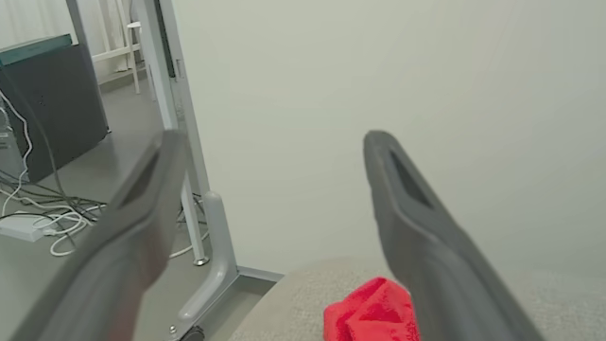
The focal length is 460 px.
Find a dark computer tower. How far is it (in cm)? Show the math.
Location: (48, 80)
Edges: (16, 47), (49, 174)
Apparent size = sqrt((49 - 16)^2 + (174 - 47)^2) = 131 px
Physical size: about 50.0 cm
Depth = focal length * physical size / apparent size = 460 * 50.0 / 131 = 175.6 cm
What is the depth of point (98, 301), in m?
0.07
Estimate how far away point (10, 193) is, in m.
1.70
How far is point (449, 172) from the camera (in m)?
0.68
